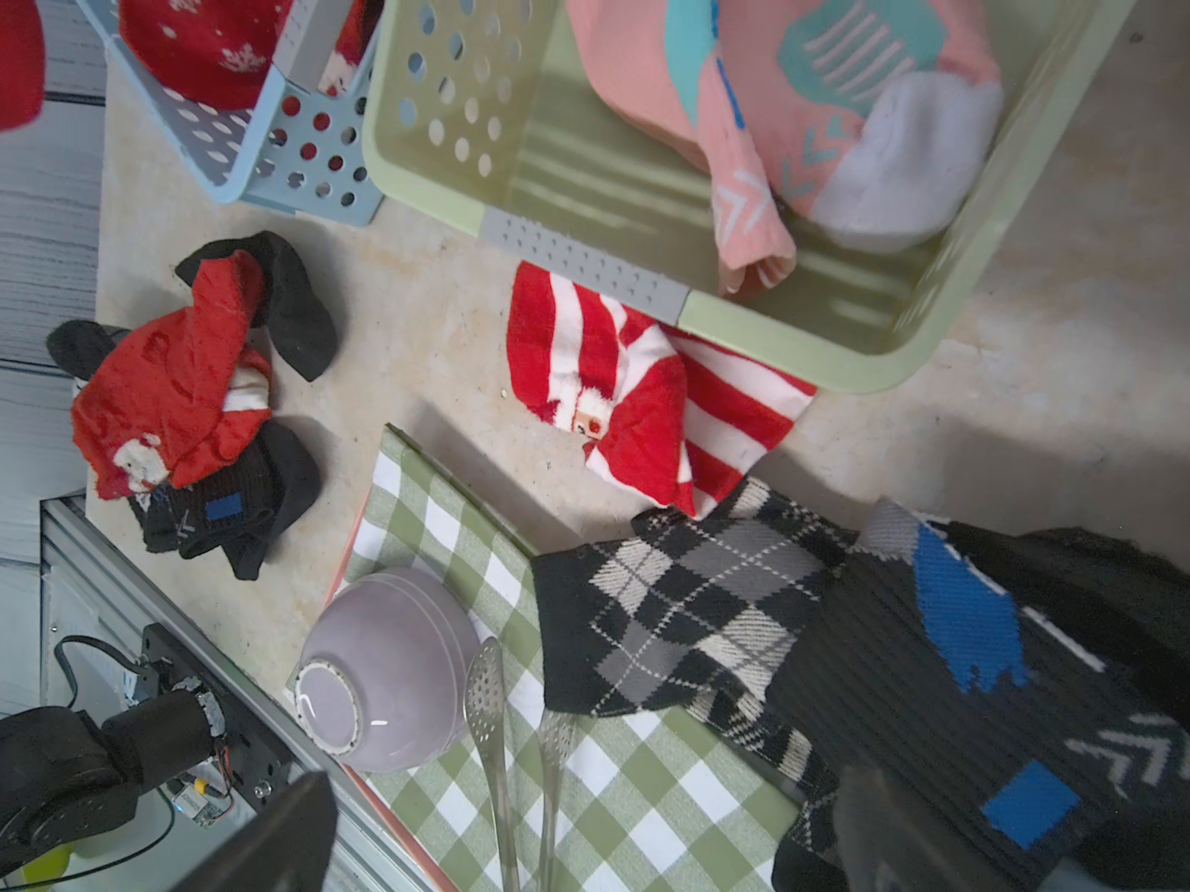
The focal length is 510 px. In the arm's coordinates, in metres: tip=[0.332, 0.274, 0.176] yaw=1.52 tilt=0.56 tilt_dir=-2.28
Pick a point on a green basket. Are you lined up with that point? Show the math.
Green basket: pixel (495, 141)
Spot straight below the gripper: (729, 586)
Offset right in the image ≈ -0.112 m
Offset up in the image ≈ 0.175 m
Image right, in the arm's axes = (cos(yaw), sin(yaw)) = (cos(1.52), sin(1.52)) = (0.051, 0.999)
Image up, in the arm's axes = (-sin(yaw), cos(yaw)) = (-0.999, 0.051)
Move = offset right × image right + offset up × image up = -0.112 × (0.051, 0.999) + 0.175 × (-0.999, 0.051) = (-0.181, -0.103) m
Target = tip + move = (0.332, 0.274) + (-0.181, -0.103) = (0.151, 0.171) m
Length of the move = √((-0.181)² + (-0.103)²) = 0.208 m
Lined up (within 0.02 m)? 0.208 ≥ 0.02, so no
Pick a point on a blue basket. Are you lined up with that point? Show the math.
Blue basket: pixel (301, 170)
Spot straight below the gripper: (729, 586)
Offset right in the image ≈ -0.200 m
Offset up in the image ≈ 0.167 m
Image right, in the arm's axes = (cos(yaw), sin(yaw)) = (cos(1.52), sin(1.52)) = (0.051, 0.999)
Image up, in the arm's axes = (-sin(yaw), cos(yaw)) = (-0.999, 0.051)
Move = offset right × image right + offset up × image up = -0.200 × (0.051, 0.999) + 0.167 × (-0.999, 0.051) = (-0.177, -0.191) m
Target = tip + move = (0.332, 0.274) + (-0.177, -0.191) = (0.155, 0.083) m
Length of the move = √((-0.177)² + (-0.191)²) = 0.260 m
Lined up (within 0.02 m)? 0.260 ≥ 0.02, so no
